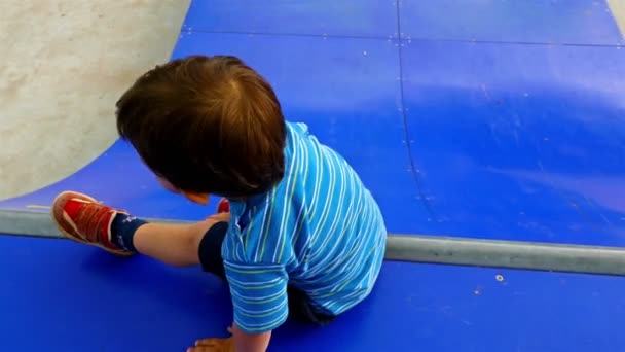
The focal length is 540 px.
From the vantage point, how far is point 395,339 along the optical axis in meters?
1.01

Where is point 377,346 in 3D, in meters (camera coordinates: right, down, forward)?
(0.12, 0.31, 1.00)

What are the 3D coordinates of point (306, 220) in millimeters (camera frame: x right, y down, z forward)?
(-8, 61, 739)

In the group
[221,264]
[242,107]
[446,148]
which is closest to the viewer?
[242,107]

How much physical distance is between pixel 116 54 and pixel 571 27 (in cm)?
181

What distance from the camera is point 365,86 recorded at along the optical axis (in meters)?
1.77

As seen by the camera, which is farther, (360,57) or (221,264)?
(360,57)

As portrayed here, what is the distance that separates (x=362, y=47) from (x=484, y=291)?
1075mm

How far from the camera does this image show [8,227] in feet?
3.93

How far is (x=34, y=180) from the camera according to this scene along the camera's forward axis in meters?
1.89

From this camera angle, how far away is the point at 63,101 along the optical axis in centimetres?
215

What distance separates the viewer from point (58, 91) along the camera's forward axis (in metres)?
2.18

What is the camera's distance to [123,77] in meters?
2.21

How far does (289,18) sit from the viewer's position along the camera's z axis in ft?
6.66

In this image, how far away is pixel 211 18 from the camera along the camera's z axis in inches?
79.4

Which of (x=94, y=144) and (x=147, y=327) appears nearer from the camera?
(x=147, y=327)

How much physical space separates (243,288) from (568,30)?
1.70 meters

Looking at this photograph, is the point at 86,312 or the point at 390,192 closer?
the point at 86,312

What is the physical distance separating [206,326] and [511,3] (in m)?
1.69

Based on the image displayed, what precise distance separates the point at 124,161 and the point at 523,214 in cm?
108

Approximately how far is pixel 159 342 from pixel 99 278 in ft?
0.68

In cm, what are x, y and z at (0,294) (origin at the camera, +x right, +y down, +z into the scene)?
(-63, 24, 110)

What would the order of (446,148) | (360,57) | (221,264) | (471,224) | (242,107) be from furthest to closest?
(360,57) → (446,148) → (471,224) → (221,264) → (242,107)
